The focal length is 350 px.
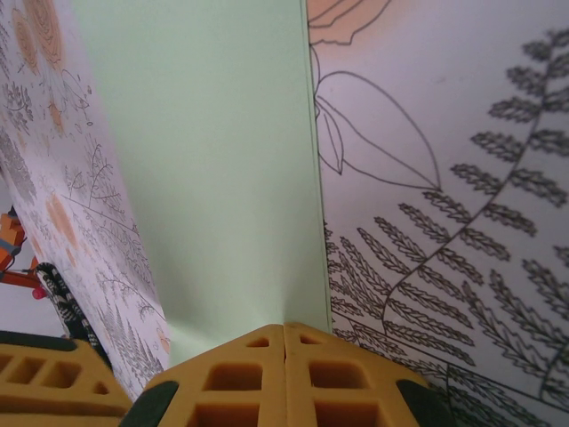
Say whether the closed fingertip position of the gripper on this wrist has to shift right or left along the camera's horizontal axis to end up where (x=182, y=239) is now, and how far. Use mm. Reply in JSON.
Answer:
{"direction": "left", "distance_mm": 36}

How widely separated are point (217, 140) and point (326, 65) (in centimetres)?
3.8

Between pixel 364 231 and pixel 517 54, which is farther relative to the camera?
pixel 364 231

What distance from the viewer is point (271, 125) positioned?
0.070 metres

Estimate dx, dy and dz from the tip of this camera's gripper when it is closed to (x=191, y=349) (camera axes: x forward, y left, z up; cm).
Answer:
(6.3, 4.3, -2.7)

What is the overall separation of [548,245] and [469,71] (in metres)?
0.024

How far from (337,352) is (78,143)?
16.1cm

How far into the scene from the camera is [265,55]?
65 millimetres

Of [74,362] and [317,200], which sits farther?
[74,362]

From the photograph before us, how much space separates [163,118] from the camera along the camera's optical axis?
101 mm

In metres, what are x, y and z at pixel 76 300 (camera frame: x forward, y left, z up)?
(0.393, 0.236, -0.099)

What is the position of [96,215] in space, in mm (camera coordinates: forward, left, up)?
(195, 106, -2)

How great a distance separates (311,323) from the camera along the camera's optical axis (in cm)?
8.5

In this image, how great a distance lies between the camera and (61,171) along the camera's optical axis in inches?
8.62

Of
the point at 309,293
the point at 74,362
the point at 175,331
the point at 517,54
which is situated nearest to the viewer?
the point at 517,54

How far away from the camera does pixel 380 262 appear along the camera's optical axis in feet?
0.207

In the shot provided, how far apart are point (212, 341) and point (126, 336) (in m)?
0.159

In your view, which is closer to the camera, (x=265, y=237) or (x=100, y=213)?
(x=265, y=237)

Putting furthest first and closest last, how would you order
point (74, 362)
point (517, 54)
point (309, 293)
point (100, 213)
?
point (100, 213), point (74, 362), point (309, 293), point (517, 54)

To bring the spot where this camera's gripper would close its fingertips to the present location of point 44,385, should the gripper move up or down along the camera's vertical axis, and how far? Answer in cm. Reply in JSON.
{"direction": "down", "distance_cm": 2.2}

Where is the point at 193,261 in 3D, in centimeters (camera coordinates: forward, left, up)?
(12.2, 3.2, -1.7)

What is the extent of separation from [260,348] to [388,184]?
0.045 m

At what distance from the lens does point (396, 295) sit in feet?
0.207

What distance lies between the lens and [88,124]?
15.0 cm

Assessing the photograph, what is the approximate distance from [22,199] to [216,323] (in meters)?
0.419

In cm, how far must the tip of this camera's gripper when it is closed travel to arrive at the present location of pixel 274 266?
2.2

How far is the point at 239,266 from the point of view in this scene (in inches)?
3.92
